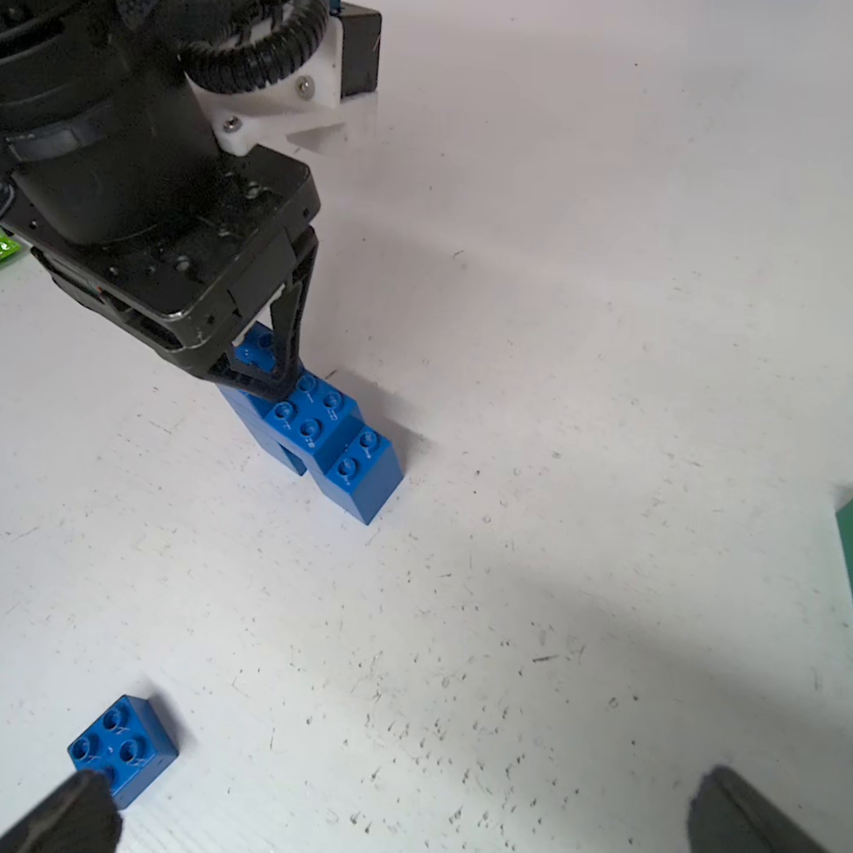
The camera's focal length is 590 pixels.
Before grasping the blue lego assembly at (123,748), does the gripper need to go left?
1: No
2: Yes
2: Yes
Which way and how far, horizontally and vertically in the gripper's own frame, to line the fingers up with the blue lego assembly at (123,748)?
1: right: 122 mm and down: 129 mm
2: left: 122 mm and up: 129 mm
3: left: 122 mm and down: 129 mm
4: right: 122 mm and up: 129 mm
3: left: 122 mm and down: 129 mm
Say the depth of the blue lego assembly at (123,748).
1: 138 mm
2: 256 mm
2: 256 mm
